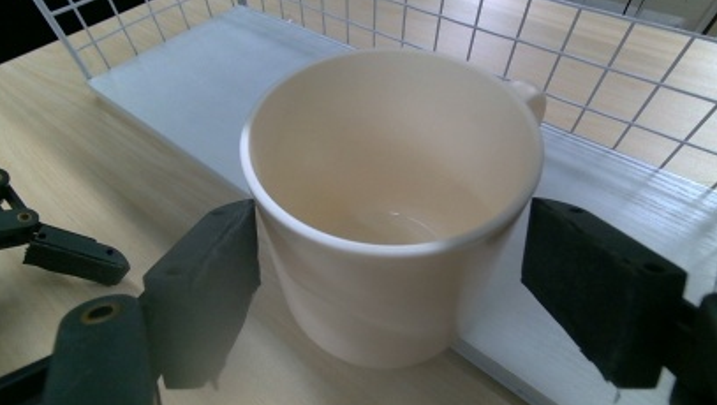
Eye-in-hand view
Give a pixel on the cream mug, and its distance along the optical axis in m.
(393, 199), 0.19 m
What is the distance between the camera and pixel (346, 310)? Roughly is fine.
0.11 m
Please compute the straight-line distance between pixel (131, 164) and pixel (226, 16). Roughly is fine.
0.18 m
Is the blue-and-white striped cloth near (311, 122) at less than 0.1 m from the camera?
blue-and-white striped cloth not visible
